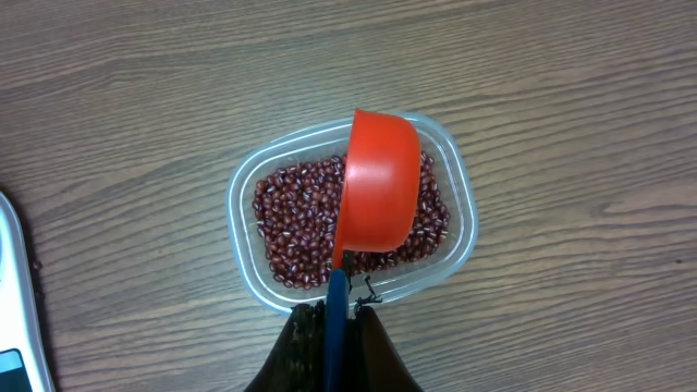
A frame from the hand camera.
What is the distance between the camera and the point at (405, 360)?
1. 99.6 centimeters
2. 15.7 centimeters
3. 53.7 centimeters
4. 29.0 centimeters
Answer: 4.
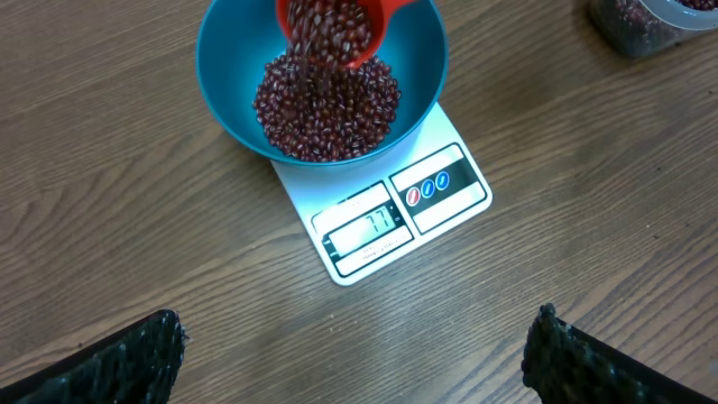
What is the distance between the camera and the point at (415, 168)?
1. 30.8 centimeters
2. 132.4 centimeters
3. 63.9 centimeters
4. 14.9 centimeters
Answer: 1.
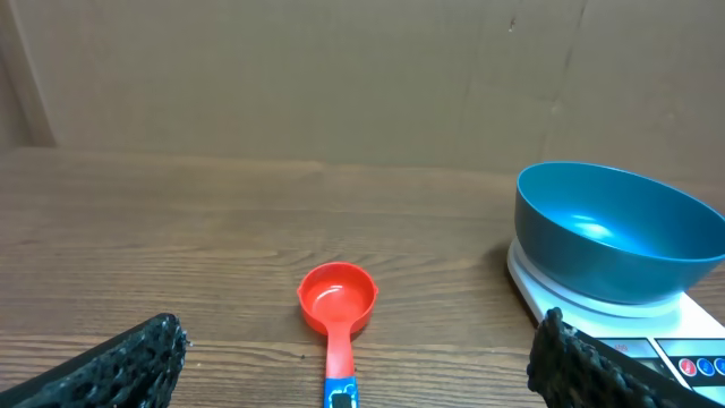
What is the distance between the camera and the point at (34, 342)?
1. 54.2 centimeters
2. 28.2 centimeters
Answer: 2.
